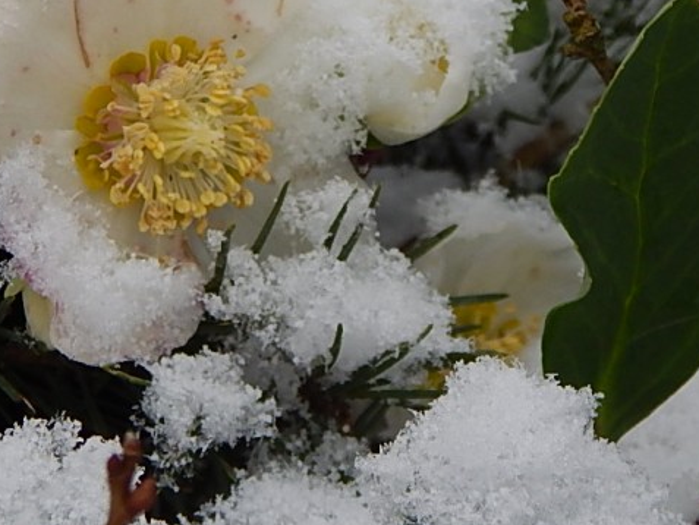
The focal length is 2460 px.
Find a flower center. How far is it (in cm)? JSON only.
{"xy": [173, 135], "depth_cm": 31.7}
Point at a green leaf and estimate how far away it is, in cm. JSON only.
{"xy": [658, 211], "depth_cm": 32.5}
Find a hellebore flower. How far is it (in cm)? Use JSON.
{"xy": [119, 107], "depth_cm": 32.0}
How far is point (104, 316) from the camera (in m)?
0.306
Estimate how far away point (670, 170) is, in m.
0.322
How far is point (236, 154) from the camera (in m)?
0.323
